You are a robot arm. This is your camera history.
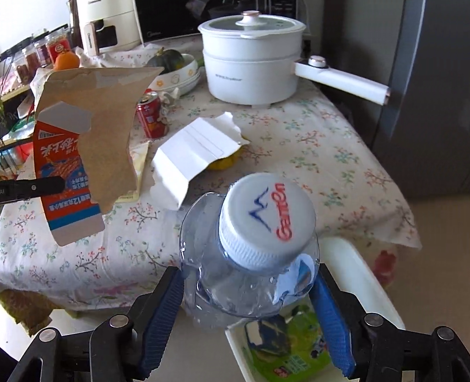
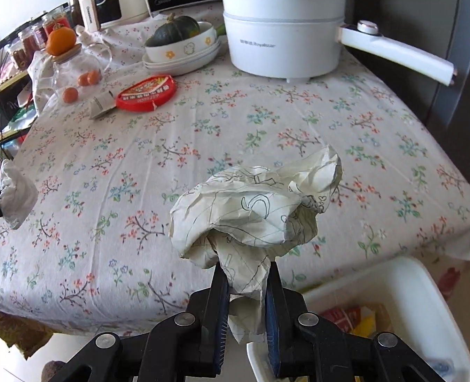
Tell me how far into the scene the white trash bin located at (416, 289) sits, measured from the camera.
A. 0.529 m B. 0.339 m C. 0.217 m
C
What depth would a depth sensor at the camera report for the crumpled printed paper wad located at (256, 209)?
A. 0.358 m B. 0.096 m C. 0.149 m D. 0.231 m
B
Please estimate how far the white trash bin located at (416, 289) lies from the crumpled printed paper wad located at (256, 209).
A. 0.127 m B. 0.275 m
B
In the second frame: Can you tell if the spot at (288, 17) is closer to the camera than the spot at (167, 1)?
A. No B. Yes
B
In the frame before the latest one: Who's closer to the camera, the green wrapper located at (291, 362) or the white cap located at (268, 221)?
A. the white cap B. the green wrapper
A
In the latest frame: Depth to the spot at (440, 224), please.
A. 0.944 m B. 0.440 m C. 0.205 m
C
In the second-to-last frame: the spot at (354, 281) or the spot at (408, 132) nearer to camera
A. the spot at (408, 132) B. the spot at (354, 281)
B
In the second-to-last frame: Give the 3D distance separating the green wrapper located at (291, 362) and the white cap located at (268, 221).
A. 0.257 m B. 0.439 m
B
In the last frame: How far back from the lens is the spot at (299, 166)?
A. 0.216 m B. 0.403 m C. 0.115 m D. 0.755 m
C
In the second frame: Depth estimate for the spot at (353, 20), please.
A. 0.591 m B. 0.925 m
A
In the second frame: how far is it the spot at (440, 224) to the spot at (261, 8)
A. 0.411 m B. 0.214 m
A
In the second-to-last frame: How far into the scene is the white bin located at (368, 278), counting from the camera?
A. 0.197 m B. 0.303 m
B
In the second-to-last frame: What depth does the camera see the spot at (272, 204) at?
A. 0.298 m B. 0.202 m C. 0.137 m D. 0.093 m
D
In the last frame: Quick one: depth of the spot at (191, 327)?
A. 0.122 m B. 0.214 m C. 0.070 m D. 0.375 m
C
